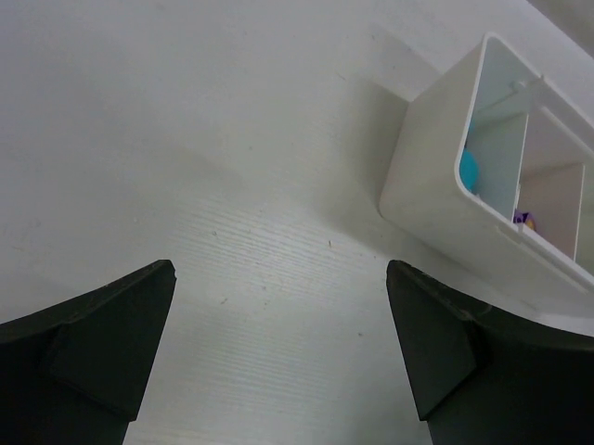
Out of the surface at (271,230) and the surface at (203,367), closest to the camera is the surface at (203,367).
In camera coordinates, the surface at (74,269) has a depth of 203 mm.
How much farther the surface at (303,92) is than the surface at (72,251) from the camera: 90 mm.
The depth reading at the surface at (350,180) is 299 mm.
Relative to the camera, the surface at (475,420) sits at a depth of 79 mm.
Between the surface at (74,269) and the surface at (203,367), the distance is 95 mm.
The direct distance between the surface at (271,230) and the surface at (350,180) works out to 84 mm.
